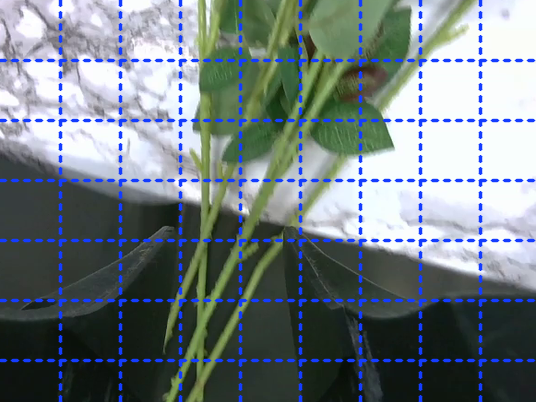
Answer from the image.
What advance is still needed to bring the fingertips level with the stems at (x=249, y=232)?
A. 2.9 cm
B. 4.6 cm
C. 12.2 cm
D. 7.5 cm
A
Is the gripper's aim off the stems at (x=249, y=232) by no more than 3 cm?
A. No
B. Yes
A
